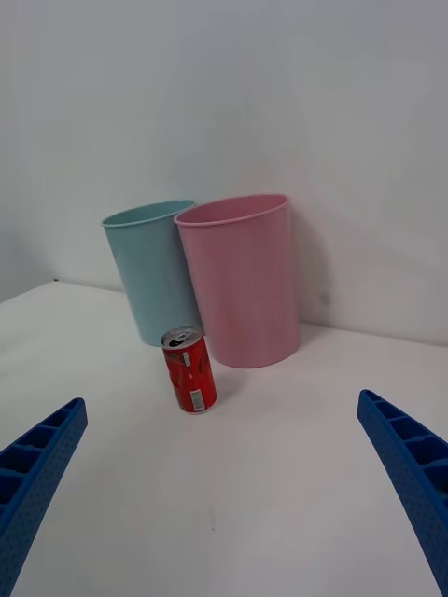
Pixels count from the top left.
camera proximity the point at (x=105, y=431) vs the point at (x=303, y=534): The point at (x=303, y=534).
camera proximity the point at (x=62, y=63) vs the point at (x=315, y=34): The point at (x=315, y=34).
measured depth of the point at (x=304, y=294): 611 mm.
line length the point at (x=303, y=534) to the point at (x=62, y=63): 870 mm.
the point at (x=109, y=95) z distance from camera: 677 mm.
